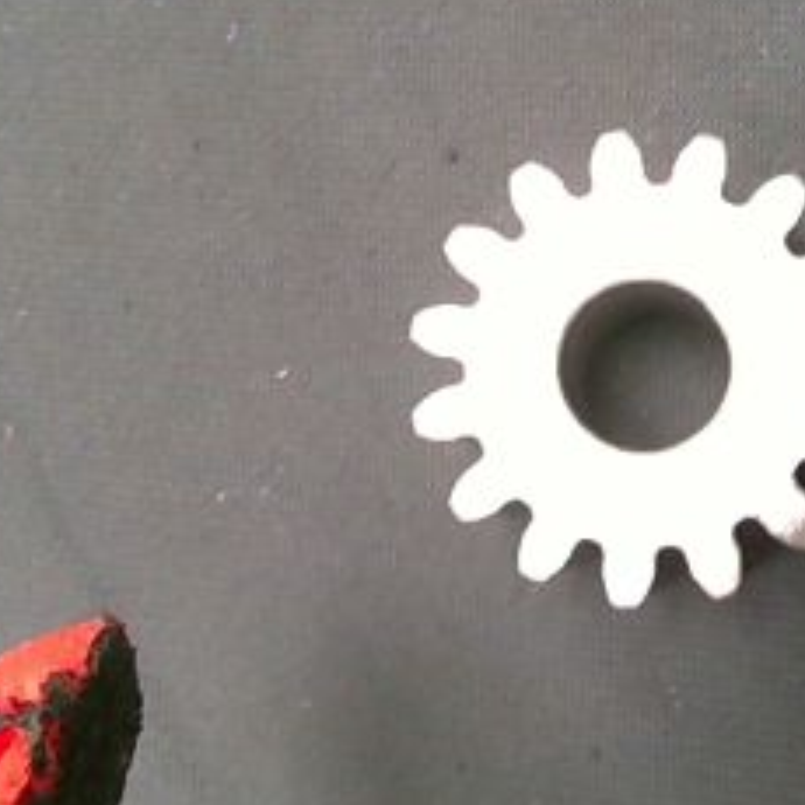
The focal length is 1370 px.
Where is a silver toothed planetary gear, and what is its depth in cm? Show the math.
Pixel: (673, 236)
Edge pixels: (642, 158), (657, 556)
Size in pixels = √((657 - 642)² + (556 - 158)²) = 398 px
Actual size ≈ 3.5 cm
Depth = focal length · actual size / size in pixels = 1370 · 3.5 / 398 = 12.0 cm
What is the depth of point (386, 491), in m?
0.146
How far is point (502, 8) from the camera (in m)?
0.149
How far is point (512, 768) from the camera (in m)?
0.141
